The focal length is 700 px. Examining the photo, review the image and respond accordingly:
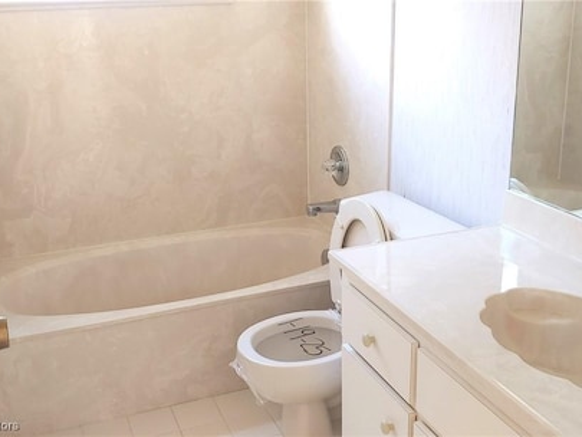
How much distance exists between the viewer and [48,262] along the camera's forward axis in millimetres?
2987

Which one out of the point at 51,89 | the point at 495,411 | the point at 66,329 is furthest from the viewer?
the point at 51,89

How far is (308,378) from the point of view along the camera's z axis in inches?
84.0

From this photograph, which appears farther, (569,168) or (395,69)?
(395,69)

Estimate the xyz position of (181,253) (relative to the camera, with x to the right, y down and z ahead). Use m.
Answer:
(-0.50, 0.16, 3.21)

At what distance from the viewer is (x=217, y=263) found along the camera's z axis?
3.28 m

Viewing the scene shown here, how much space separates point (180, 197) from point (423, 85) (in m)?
1.35

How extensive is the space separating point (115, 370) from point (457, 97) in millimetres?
1480

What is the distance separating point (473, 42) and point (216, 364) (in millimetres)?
1441

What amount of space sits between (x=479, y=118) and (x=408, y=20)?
1.67 ft

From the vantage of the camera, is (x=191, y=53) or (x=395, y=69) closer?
(x=395, y=69)

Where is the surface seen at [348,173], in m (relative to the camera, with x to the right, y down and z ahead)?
(0.24, -0.19, 2.97)

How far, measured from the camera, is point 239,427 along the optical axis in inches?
96.5

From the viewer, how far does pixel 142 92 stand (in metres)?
2.98

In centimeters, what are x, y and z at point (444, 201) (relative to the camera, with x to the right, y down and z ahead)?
(50, -5, 228)

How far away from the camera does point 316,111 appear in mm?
3194

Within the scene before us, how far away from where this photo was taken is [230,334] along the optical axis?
2.60 metres

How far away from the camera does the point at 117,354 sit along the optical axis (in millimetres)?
2464

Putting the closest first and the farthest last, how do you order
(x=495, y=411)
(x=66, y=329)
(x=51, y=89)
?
1. (x=495, y=411)
2. (x=66, y=329)
3. (x=51, y=89)

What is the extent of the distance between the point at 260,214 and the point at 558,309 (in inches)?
81.6

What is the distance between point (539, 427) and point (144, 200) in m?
2.38

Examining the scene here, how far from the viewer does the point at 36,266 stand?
9.66ft

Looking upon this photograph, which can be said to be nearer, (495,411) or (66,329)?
(495,411)
